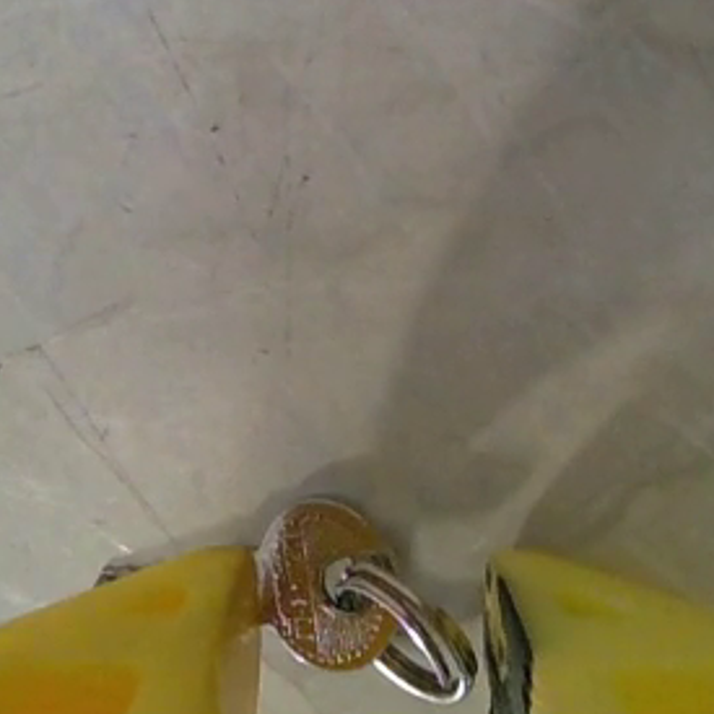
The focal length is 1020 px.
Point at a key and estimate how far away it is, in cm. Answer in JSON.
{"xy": [315, 588], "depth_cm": 9.3}
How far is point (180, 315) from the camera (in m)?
0.093
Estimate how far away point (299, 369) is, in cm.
9.2
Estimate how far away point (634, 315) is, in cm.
8.2
